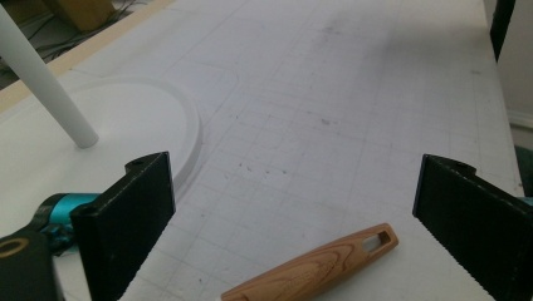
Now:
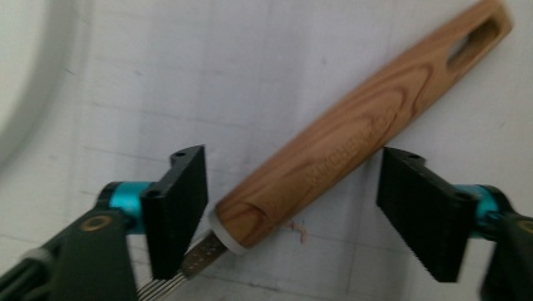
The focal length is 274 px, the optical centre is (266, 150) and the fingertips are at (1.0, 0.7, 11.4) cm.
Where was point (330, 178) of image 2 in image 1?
[293, 292]
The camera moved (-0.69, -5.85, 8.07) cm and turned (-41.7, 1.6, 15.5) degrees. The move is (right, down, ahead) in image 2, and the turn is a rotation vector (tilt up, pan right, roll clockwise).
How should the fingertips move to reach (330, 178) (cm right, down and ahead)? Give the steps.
In image 1: (293, 292)
Lens distortion: small
Corrected for the turn = (293, 292) rotated by (41.7, -1.6, -15.5) degrees = (291, 72)
Shift in y = 72 - 178 = -106 px
Pixels from centre = 72 - 150 = -78 px
Depth = (focal length * move down - pixels from centre * move ahead) / shift = (274 * (-5.85) - (-78) * 8.07) / (-106) = (-1602.9 - (-629.46)) / (-106) = -973.44 / (-106) = 9.2 cm
Right of the camera = (x - centre x) * depth / focal length = (330 - 266) * 9.2 / 274 = 2.1 cm
Down from the camera = (y - centre y) * depth / focal length = (178 - 150) * 9.2 / 274 = 0.9 cm
Offset = (right, down, depth) - fingertips = (2.1, 0.9, 9.2) - (1.0, 0.7, 11.4) = (1.1, 0.2, -2.2) cm
If I closed now, would that point be between the fingertips? yes
